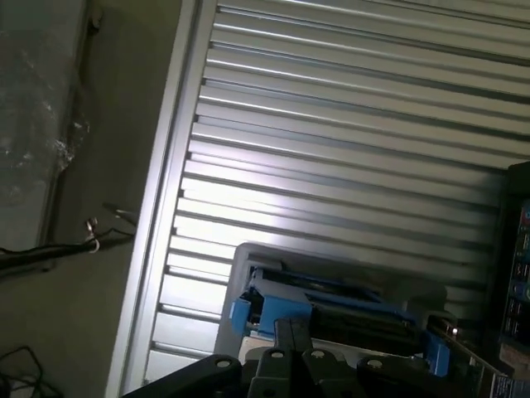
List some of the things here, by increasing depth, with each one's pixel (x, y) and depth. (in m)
black electronic device: [507, 339], 0.298 m
black cable: [17, 264], 0.348 m
clear plastic bag: [44, 123], 1.029 m

